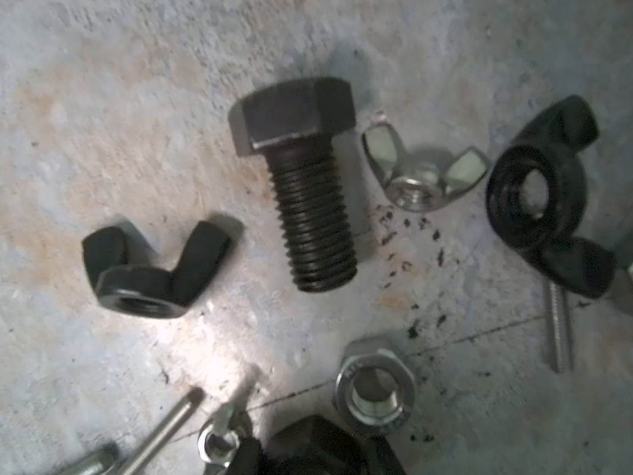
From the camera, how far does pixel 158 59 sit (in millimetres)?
94

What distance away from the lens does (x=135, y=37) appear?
0.310 ft

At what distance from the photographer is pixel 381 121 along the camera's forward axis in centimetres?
9.1

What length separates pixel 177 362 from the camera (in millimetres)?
98

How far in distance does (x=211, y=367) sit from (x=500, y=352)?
0.072 m

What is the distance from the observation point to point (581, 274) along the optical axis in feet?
0.257

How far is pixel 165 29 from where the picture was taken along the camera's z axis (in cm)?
9.4

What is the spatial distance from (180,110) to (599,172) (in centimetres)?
9.9

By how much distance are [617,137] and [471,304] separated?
0.152 feet

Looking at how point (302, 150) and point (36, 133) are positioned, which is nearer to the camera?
point (302, 150)

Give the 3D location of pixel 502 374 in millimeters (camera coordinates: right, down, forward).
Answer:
(44, 30, 91)

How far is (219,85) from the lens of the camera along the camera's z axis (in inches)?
3.67

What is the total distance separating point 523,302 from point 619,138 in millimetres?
39

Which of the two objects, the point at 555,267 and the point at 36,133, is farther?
the point at 36,133

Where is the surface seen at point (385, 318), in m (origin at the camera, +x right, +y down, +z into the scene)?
(0.017, 0.018, 0.093)

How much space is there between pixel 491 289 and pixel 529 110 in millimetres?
39

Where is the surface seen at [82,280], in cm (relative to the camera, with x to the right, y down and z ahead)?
(-6.3, 1.1, 9.9)

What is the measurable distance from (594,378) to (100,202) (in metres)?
0.128

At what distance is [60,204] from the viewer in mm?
98

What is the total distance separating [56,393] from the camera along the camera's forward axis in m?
0.101

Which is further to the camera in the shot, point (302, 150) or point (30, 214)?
point (30, 214)
